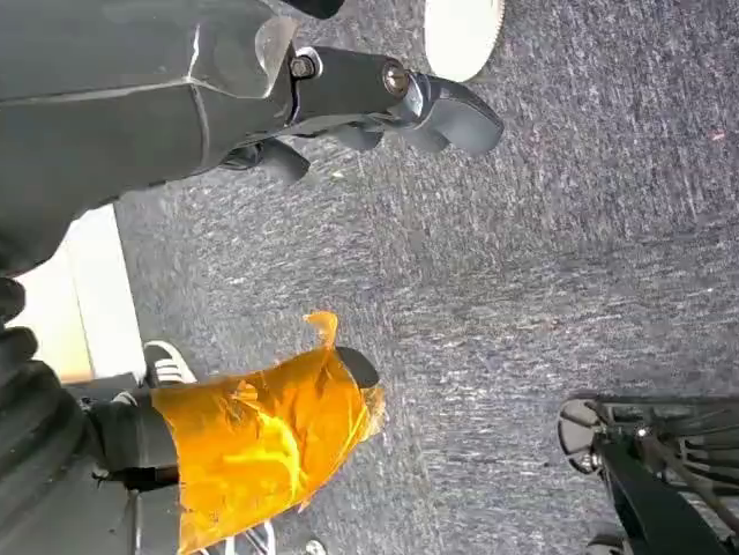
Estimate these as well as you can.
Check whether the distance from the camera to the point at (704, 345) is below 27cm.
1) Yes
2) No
2) No

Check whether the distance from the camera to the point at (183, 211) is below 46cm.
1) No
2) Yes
1) No

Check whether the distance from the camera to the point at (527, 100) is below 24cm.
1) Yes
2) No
2) No

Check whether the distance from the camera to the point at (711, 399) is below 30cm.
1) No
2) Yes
1) No

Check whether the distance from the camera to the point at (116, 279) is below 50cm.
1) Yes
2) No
2) No

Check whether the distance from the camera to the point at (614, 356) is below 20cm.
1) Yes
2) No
2) No

